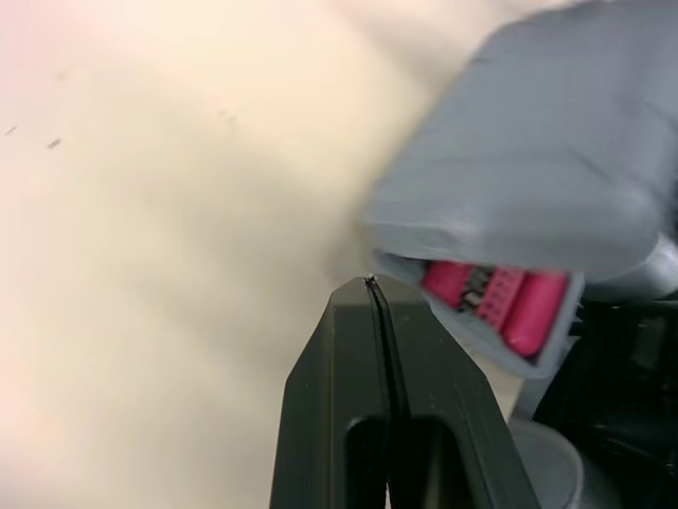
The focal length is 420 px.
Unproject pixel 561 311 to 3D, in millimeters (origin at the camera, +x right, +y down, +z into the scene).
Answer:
(122, 31, 225)

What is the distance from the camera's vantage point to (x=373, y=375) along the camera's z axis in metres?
0.061

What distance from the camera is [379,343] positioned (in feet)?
0.222

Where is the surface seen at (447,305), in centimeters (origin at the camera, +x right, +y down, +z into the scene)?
(5.6, 2.6, 21.1)

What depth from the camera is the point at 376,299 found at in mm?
79

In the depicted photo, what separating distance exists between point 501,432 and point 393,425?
15 millimetres

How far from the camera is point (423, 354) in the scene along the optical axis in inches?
2.53

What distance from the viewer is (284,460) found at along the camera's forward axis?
0.056 metres

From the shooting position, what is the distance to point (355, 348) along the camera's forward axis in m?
0.065

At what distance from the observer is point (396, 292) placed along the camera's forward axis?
81 mm

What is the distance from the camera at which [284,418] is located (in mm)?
60

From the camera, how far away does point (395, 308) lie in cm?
7.4

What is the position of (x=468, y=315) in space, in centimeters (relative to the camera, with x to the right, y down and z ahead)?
(6.7, 3.1, 21.2)
